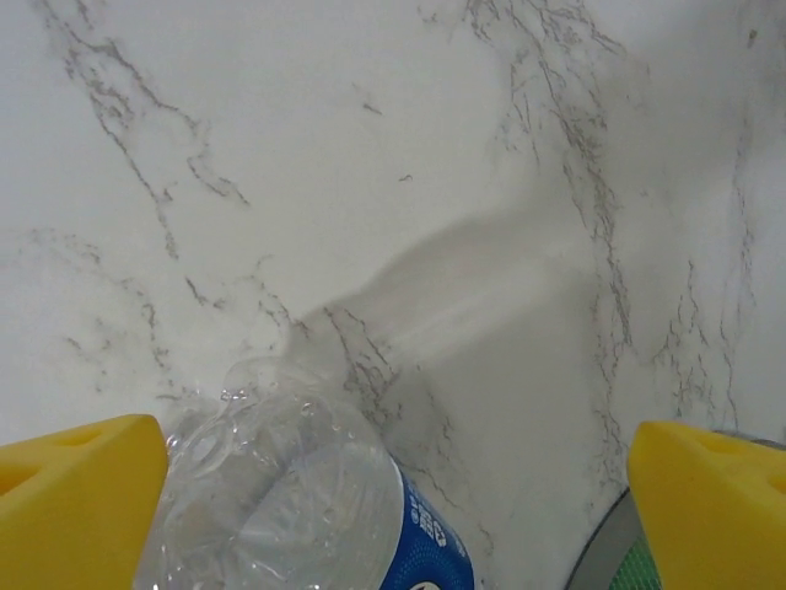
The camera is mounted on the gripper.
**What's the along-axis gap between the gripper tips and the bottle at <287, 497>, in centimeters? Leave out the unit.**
2.9

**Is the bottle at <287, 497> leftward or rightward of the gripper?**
left

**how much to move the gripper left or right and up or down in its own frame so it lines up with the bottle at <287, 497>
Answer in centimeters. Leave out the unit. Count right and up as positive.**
(-3.3, -5.5)

